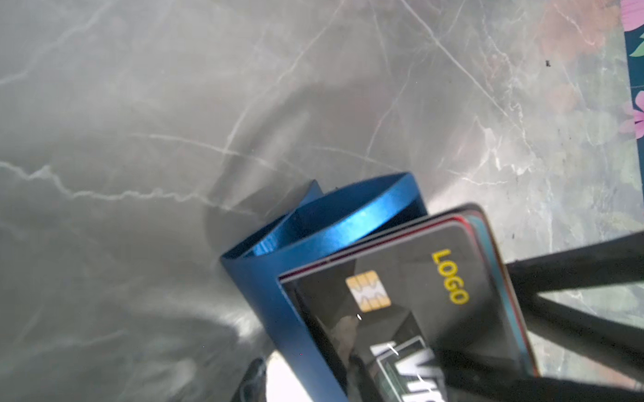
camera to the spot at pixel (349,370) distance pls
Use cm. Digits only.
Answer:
9.0
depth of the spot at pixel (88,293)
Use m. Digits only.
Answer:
0.077
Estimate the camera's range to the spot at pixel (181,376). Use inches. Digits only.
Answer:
3.5
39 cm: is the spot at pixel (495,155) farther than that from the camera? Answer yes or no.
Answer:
No.
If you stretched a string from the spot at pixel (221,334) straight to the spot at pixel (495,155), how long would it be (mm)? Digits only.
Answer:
171
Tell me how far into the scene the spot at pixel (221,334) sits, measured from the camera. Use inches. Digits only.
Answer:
3.7
